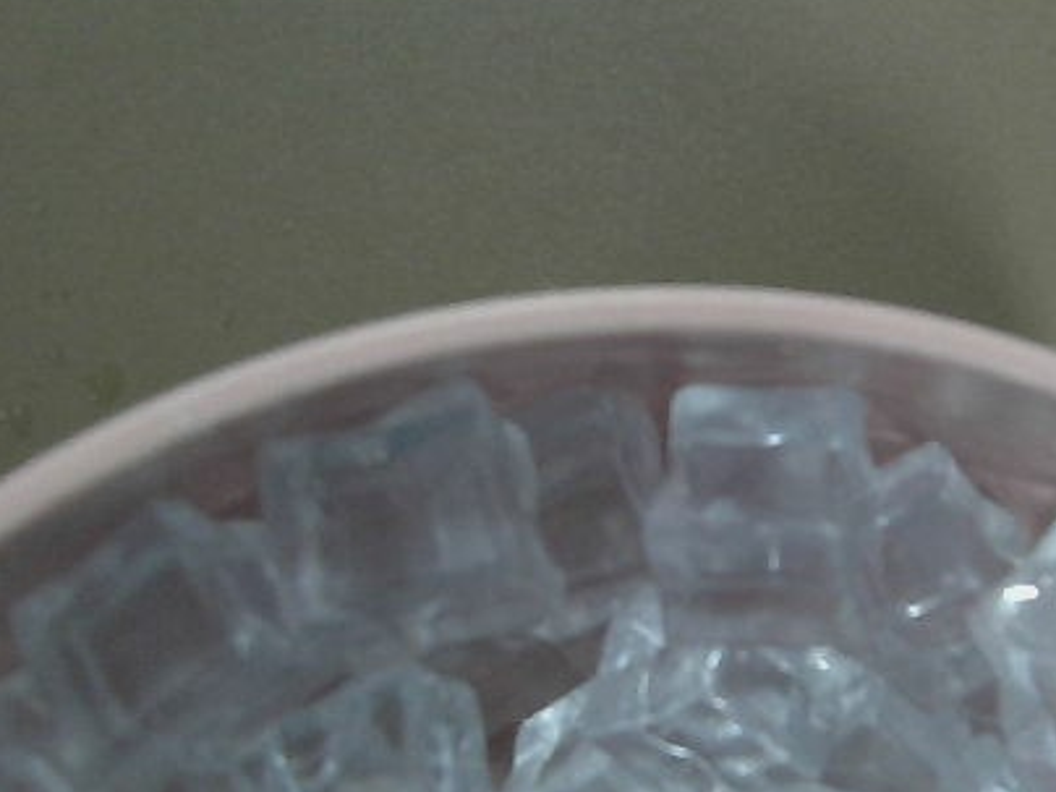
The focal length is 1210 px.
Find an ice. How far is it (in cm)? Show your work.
Location: (401, 516)
Edges: (291, 572), (534, 489)
Apparent size = sqrt((534 - 291)^2 + (572 - 489)^2) = 257 px
Physical size ≈ 2.6 cm
Distance from the camera = focal length * physical size / apparent size = 1210 * 2.6 / 257 = 12.2 cm
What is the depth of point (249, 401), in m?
0.10
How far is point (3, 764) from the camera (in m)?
0.12
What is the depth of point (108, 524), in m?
0.11
